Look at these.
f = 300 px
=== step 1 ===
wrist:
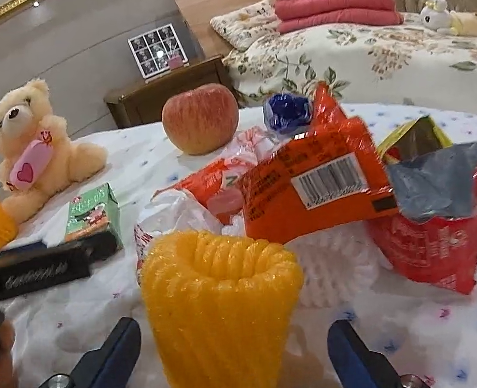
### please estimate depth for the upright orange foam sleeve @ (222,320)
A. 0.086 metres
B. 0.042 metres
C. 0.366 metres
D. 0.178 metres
A

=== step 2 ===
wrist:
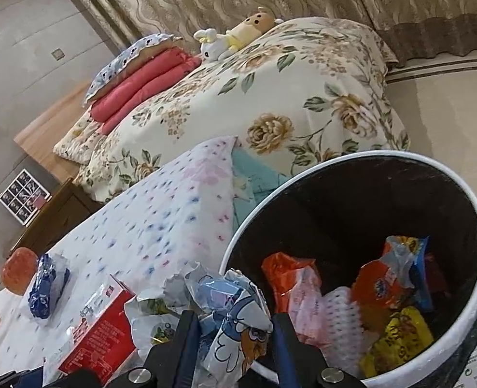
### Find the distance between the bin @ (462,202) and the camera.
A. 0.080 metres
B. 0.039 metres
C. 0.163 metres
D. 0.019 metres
C

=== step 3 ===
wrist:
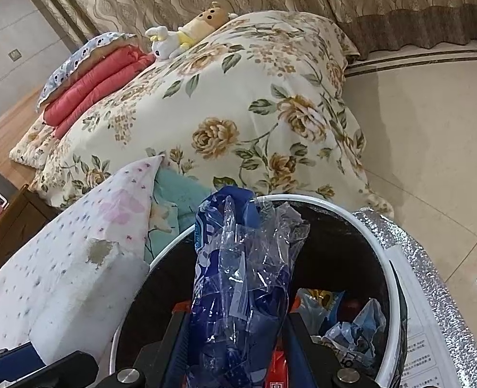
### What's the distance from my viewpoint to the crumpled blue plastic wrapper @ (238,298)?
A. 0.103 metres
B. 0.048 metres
A

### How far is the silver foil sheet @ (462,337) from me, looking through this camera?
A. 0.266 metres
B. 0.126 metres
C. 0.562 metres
A

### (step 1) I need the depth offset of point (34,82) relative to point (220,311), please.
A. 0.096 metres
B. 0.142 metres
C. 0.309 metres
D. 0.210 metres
C

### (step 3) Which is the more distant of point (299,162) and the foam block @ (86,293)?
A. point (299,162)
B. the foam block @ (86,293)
A

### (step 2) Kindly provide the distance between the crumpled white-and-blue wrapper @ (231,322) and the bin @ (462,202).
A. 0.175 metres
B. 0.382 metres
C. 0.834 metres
A

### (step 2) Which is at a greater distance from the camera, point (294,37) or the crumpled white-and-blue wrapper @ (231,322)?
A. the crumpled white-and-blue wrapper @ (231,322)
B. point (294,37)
B

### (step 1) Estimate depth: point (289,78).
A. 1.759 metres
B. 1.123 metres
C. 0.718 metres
B

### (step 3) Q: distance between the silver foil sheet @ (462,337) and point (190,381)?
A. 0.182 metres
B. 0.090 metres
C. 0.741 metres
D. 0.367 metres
D

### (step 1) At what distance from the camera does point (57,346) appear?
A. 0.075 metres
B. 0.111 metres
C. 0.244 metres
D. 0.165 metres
D

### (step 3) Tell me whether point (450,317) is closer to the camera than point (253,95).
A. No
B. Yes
B

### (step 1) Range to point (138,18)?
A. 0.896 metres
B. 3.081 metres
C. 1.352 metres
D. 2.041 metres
C

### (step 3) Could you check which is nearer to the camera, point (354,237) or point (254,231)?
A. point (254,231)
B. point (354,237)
A

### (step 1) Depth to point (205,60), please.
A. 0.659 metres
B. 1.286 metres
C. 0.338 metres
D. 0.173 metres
B

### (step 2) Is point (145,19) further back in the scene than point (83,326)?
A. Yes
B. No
A

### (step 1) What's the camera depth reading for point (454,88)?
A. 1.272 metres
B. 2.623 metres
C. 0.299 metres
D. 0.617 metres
D

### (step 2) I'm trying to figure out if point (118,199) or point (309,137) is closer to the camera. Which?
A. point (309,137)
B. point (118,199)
B

